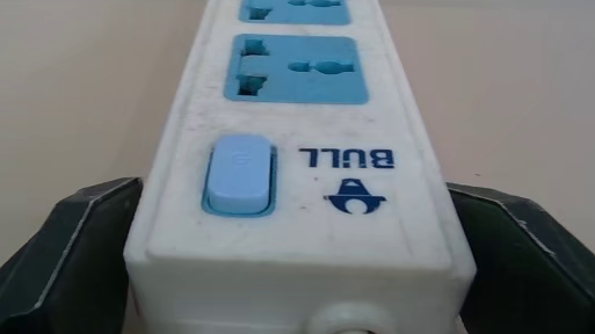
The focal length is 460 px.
Looking at the picture, what's the actual width of the blue switch? Approximately 1.1 centimetres.
